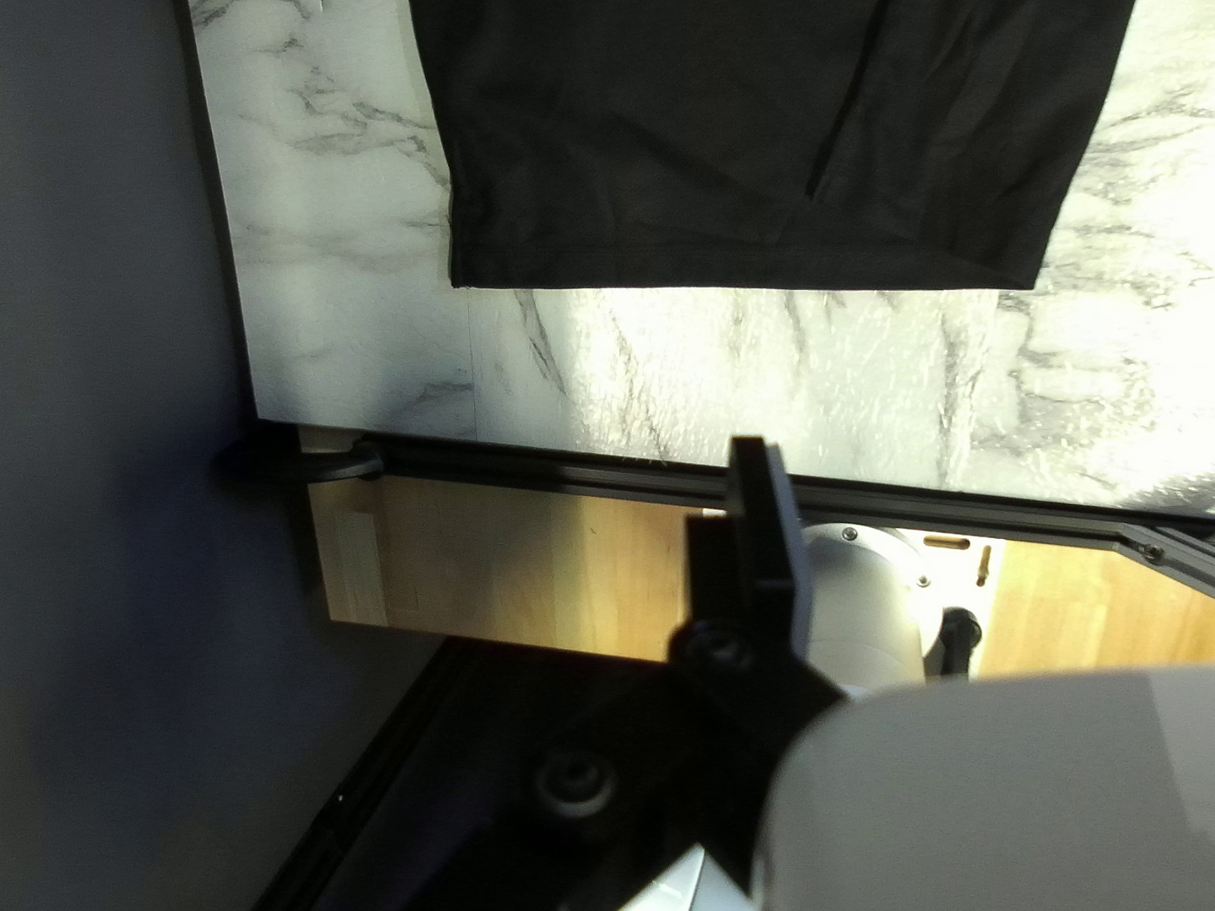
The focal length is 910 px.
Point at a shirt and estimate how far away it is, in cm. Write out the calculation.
Location: (752, 151)
Endpoints: (443, 145), (1087, 145)
Size in pixels = 1087 - 443 = 644 px
Actual size ≈ 34.1 cm
Depth = focal length × actual size / size in pixels = 910 × 34.1 / 644 = 48.2 cm
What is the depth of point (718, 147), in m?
0.49
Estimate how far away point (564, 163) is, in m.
0.51
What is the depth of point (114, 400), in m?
0.52
